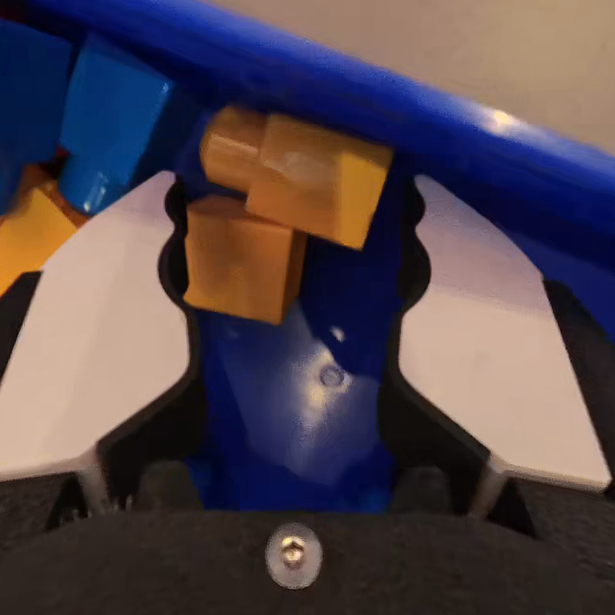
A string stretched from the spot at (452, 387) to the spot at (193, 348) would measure 4 cm.
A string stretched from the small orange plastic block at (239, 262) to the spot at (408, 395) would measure 9 cm.
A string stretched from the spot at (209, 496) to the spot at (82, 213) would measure 13 cm.
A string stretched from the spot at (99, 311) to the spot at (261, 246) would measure 7 cm.
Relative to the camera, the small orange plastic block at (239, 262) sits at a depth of 15 cm.
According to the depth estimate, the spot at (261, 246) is 15 cm from the camera.
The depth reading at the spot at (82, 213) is 16 cm.
